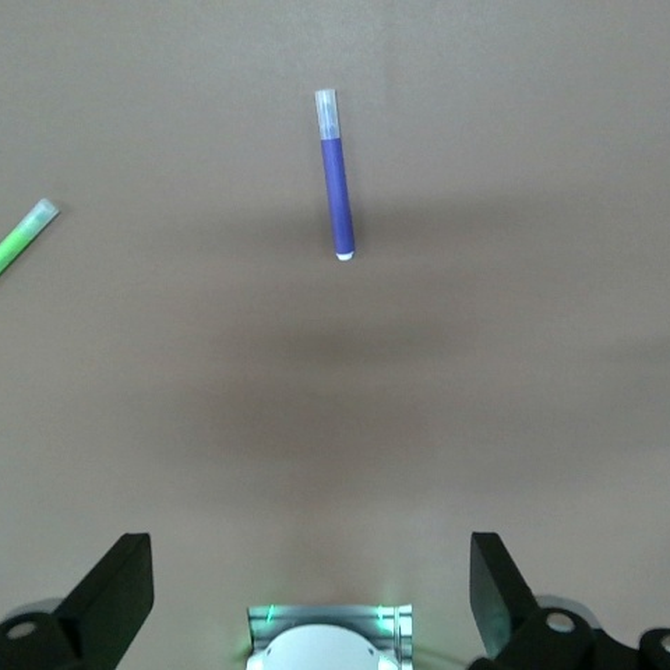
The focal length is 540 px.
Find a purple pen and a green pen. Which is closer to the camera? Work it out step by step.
Purple pen: pixel (328, 115), depth ≈ 40.9 cm
Green pen: pixel (45, 210), depth ≈ 45.1 cm
Compare the depths: 40.9 < 45.1
Answer: purple pen
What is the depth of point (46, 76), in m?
0.411
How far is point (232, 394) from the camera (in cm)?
52.2
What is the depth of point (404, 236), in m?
0.452
